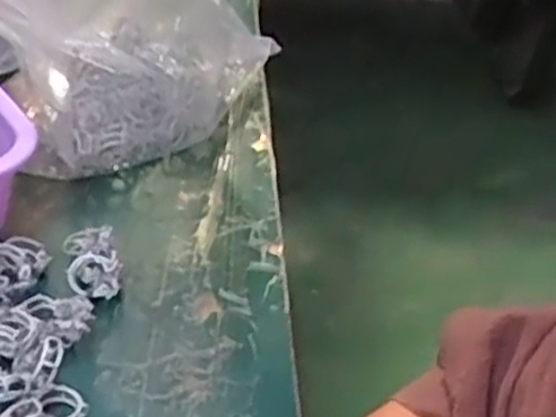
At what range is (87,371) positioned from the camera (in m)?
0.403

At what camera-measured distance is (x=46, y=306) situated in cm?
41.9

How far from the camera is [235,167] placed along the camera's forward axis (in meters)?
0.542

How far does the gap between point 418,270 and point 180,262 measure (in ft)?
4.138

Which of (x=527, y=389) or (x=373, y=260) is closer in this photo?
(x=527, y=389)

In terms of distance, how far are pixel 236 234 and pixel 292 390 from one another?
118mm

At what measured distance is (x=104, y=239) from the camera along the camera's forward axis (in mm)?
452

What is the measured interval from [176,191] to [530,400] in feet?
0.943

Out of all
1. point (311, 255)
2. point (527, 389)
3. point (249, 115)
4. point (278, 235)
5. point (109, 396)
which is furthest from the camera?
point (311, 255)

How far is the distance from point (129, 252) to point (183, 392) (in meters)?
0.102

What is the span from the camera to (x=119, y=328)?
1.398ft

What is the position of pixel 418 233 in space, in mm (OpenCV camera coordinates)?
(292, 52, 1650)

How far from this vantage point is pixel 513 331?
0.329m

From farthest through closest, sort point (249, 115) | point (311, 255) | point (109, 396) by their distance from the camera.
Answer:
point (311, 255), point (249, 115), point (109, 396)

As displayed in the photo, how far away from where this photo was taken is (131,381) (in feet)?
1.316

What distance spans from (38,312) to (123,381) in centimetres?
6.4

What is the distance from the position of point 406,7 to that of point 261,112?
2163 mm

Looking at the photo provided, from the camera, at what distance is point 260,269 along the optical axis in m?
0.473

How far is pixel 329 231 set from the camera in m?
1.538

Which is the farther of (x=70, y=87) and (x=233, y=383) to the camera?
(x=70, y=87)

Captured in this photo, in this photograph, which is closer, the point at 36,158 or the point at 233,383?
the point at 233,383

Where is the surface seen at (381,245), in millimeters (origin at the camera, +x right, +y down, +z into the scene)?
(211, 76, 1615)

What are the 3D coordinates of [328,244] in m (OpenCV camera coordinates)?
(0.098, 0.071, 1.534)
